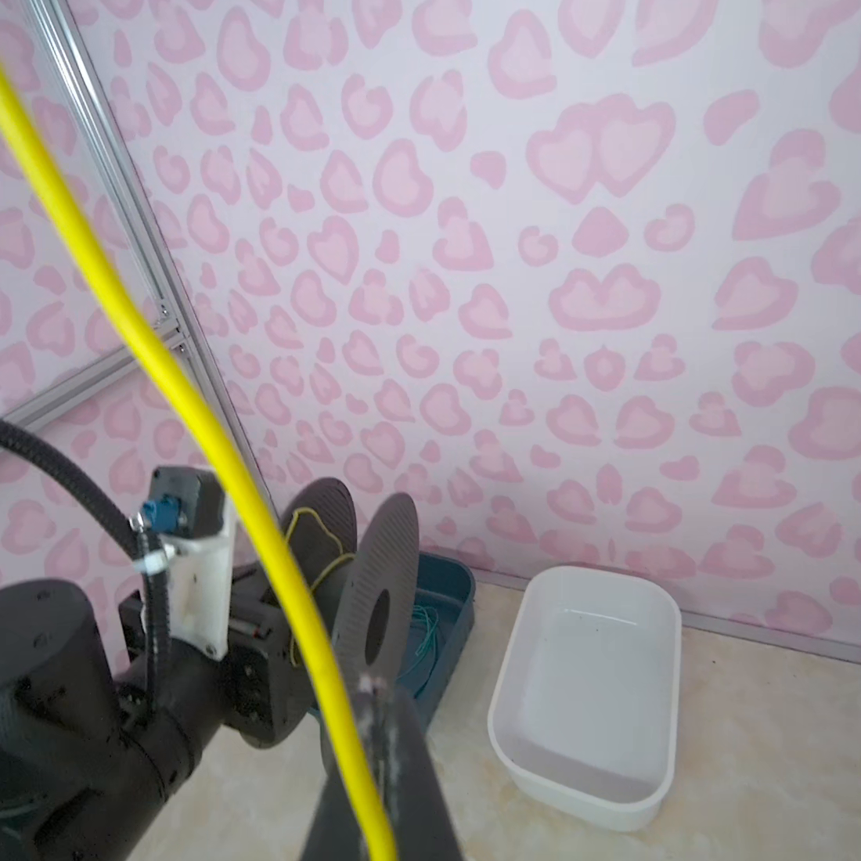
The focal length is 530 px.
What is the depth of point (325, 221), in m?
0.63
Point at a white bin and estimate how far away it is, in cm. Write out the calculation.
Position in the image: (582, 721)
Endpoints: (498, 678), (677, 714)
Size in pixels = √((677 - 498)² + (714 - 678)²) = 183 px
True size ≈ 18.2 cm
Distance = focal length · true size / size in pixels = 530 · 18.2 / 183 = 52.7 cm
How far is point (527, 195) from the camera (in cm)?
51.4
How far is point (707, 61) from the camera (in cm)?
40.5
